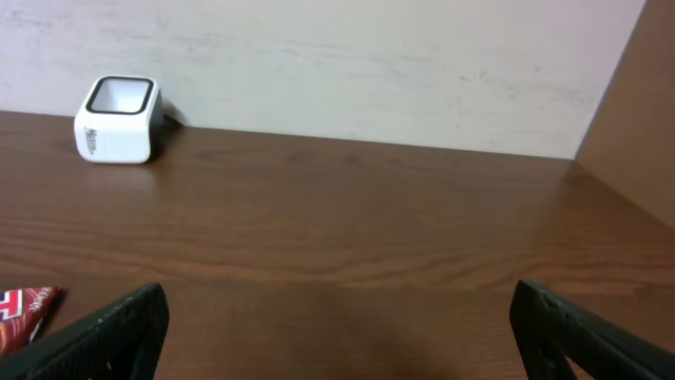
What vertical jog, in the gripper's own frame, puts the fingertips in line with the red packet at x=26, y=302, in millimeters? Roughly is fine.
102 mm down
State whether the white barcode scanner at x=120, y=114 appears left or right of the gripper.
left
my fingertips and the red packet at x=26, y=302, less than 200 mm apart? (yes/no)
no
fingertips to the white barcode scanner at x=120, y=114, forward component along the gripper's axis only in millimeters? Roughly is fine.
352 mm
